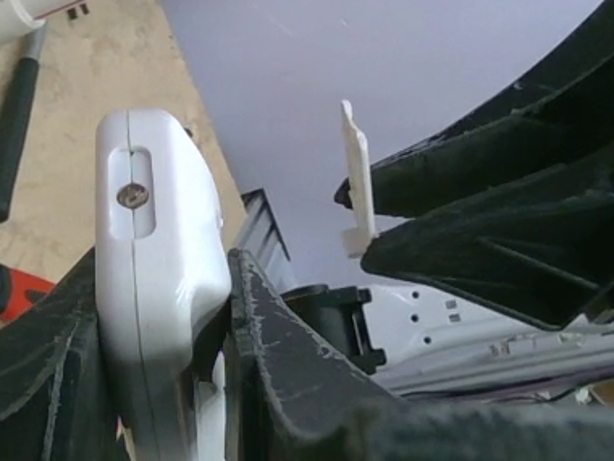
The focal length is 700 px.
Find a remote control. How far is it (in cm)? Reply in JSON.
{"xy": [157, 222], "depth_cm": 10.9}
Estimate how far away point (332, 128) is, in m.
0.81
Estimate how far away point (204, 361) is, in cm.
11.0
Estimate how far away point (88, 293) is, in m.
0.12
